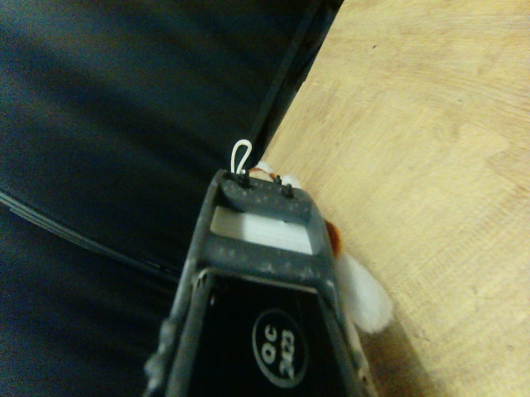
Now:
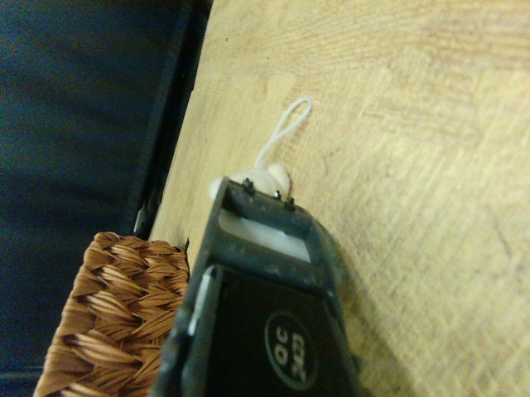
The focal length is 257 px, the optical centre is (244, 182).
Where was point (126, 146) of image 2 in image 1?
[235, 124]
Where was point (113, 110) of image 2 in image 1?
[232, 90]
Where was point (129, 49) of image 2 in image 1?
[257, 32]
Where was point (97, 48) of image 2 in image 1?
[230, 29]
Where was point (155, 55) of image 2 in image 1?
[278, 40]
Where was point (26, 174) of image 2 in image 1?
[157, 136]
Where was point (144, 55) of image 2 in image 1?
[268, 39]
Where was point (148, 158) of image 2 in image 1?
[251, 137]
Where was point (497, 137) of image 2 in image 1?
out of view
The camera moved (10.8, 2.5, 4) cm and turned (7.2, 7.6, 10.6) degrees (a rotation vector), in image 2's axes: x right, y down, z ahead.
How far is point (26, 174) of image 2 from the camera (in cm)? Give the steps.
In image 1: (157, 136)
Lens distortion: too large to triangulate
Depth ≈ 41.2 cm
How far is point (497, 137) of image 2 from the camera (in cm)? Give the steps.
In image 1: out of view, so can't triangulate
Depth ≈ 5.4 cm
